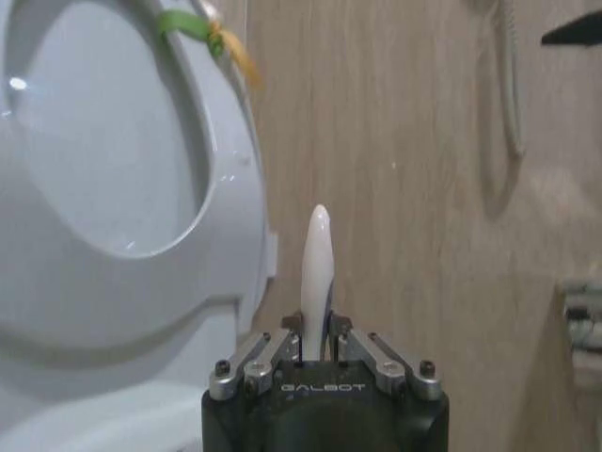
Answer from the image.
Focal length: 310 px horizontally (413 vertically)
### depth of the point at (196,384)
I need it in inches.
14.3 in.

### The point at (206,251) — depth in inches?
14.6 in.

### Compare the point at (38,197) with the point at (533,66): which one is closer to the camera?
The point at (38,197).

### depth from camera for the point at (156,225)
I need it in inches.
14.6 in.

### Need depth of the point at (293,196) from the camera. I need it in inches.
32.2 in.

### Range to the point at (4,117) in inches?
9.2 in.

